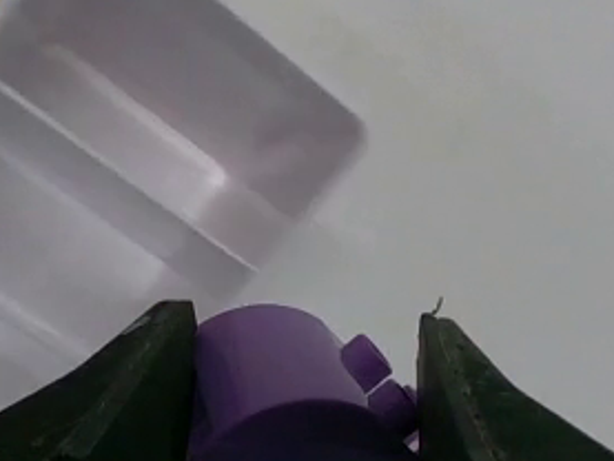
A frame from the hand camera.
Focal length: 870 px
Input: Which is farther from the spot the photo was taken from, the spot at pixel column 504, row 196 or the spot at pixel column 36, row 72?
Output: the spot at pixel column 504, row 196
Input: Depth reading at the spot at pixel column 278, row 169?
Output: 35.0cm
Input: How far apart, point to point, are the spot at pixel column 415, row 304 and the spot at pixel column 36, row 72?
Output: 18.4cm
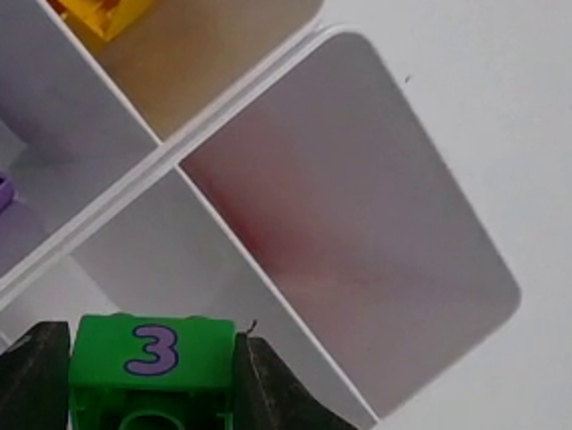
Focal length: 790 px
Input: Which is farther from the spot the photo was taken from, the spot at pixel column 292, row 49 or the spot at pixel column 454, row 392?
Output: the spot at pixel column 454, row 392
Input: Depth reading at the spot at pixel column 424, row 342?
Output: 22.5cm
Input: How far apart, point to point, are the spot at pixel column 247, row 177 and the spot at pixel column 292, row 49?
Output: 8.8cm
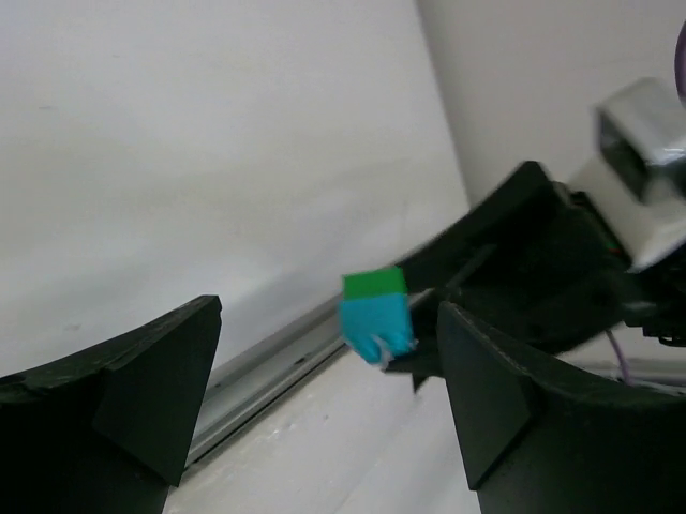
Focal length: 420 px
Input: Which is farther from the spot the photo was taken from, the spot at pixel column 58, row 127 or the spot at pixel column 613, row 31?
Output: the spot at pixel column 613, row 31
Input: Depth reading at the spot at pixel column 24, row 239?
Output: 28.2cm
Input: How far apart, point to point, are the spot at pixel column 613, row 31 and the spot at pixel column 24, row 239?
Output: 80.7cm
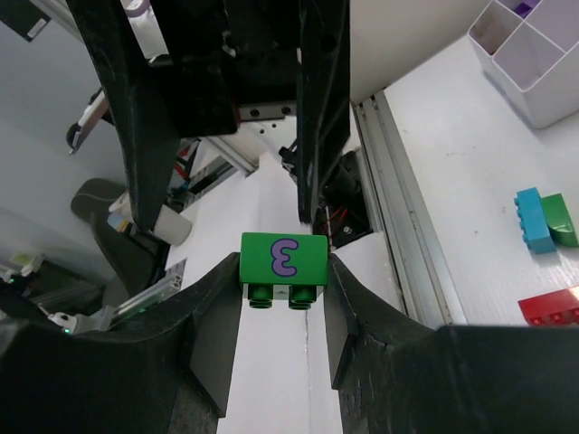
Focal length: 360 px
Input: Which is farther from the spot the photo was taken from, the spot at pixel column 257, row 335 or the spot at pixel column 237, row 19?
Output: the spot at pixel column 257, row 335
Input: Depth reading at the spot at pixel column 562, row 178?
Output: 39.4cm
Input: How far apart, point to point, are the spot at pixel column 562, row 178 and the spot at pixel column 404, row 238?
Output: 19.4cm
